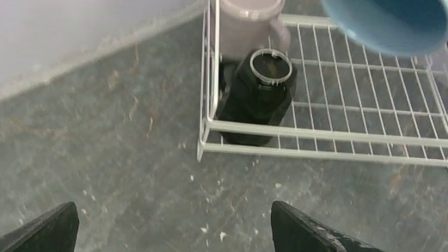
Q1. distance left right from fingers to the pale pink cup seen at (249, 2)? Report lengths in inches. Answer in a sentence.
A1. To line the gripper up with the pale pink cup seen at (249, 2), it needs to move 4.0 in right.

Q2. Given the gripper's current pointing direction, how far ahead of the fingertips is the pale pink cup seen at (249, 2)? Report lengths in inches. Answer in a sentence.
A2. Only counting the approach direction, the pale pink cup seen at (249, 2) is forward of the fingertip plane by 14.7 in.

